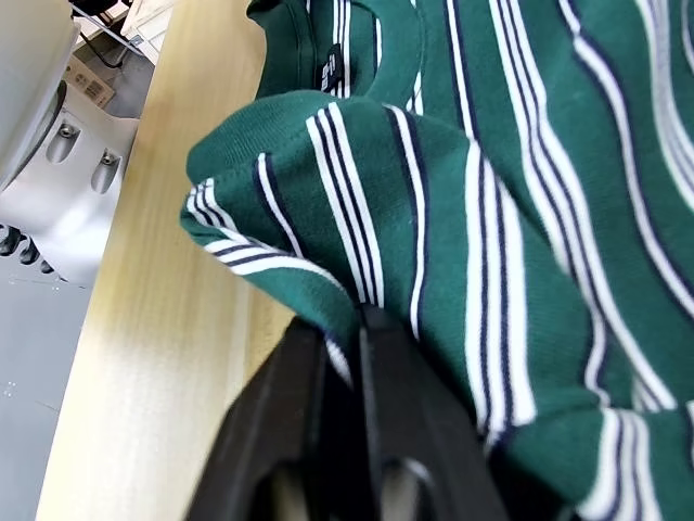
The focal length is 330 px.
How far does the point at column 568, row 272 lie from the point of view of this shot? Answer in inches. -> 3.0 inches
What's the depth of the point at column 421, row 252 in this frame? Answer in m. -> 0.084 meters
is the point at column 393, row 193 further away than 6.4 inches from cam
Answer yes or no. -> no
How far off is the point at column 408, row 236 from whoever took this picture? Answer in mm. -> 87 millimeters
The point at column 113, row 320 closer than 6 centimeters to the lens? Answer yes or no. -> no
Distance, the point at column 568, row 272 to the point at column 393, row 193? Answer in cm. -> 4.6 centimeters
